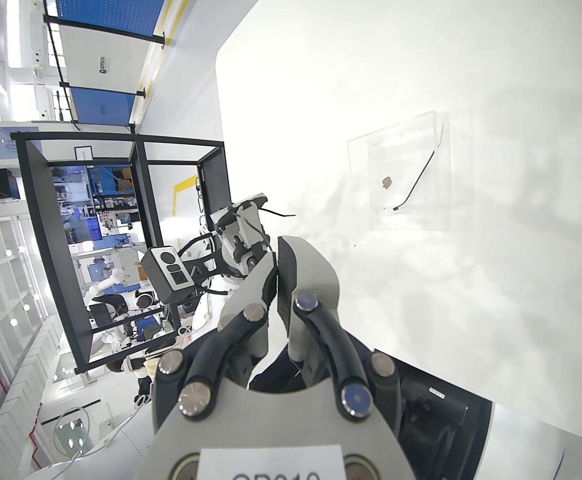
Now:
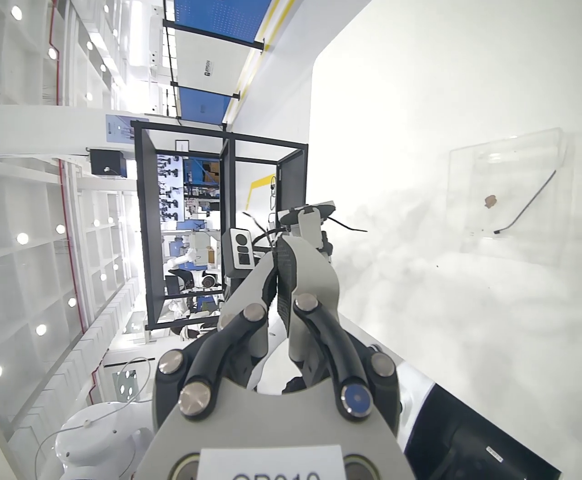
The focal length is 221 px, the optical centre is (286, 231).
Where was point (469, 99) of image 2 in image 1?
[360, 91]
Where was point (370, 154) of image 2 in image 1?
[284, 148]
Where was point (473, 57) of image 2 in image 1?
[359, 52]
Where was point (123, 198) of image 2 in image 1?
[19, 224]
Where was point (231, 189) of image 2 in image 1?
[148, 197]
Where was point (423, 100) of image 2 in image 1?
[322, 94]
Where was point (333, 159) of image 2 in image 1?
[250, 156]
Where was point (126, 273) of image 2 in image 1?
[41, 312]
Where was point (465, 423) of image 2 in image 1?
[407, 373]
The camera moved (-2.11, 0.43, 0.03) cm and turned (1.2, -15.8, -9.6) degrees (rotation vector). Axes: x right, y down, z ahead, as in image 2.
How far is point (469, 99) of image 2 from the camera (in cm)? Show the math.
Match in image 1: (360, 91)
Lens distortion: too large to triangulate
Estimated depth ≈ 24.1 cm
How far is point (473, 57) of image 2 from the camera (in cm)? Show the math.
Match in image 1: (359, 52)
Lens distortion: too large to triangulate
Estimated depth ≈ 23.2 cm
